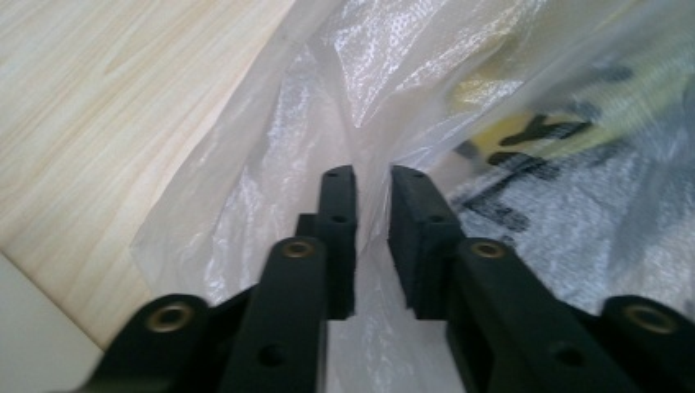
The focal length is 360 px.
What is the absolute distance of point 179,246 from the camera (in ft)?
0.570

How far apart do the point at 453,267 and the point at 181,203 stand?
14.6 centimetres

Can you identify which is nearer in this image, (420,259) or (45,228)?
(420,259)

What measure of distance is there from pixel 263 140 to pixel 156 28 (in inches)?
3.93

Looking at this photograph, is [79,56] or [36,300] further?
[79,56]

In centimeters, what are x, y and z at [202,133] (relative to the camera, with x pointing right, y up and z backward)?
(-7.6, 3.3, -18.5)

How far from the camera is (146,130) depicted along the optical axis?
0.188 meters

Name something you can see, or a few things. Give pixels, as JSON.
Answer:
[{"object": "bag", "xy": [523, 213]}]

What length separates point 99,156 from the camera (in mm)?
186

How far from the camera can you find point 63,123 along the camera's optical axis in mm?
192

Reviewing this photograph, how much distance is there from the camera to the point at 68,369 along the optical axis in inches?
5.63

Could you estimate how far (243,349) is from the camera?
5.1 cm

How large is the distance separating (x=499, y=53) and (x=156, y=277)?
0.651ft

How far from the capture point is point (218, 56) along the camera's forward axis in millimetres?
195

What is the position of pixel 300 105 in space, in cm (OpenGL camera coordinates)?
(-2.3, 4.5, -17.4)

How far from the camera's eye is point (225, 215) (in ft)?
0.566

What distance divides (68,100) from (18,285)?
0.099 m

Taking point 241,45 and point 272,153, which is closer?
point 272,153
